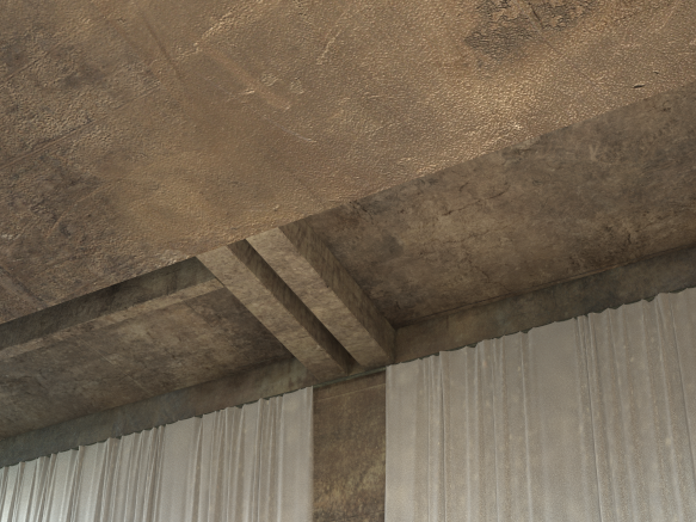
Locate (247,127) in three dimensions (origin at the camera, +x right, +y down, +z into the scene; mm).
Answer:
(-342, -443, 3690)

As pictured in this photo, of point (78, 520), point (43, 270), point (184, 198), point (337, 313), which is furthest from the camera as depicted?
point (78, 520)

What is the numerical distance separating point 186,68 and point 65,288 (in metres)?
1.33

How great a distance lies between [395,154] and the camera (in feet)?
12.4

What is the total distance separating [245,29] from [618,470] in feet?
29.8

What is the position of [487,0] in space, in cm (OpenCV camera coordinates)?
(40, -74, 330)

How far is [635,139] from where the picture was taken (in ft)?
37.7

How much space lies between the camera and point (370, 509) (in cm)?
1273

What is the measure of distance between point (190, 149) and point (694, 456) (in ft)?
28.7

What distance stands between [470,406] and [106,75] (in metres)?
9.75

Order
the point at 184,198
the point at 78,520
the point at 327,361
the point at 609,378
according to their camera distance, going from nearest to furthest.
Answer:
the point at 184,198 → the point at 609,378 → the point at 327,361 → the point at 78,520

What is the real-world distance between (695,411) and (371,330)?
4.07m

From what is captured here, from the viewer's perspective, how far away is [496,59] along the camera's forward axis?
346 cm

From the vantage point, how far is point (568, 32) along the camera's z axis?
3.39m

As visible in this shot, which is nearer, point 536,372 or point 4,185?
point 4,185

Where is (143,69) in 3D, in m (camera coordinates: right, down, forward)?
(-0.66, -0.60, 3.50)

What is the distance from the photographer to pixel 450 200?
12234mm

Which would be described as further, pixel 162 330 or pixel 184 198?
pixel 162 330

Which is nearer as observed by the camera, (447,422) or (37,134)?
(37,134)

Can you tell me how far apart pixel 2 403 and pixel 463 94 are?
13.9 m

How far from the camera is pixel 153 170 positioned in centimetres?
385

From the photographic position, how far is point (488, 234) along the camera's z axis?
41.7 ft

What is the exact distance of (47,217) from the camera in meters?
4.06
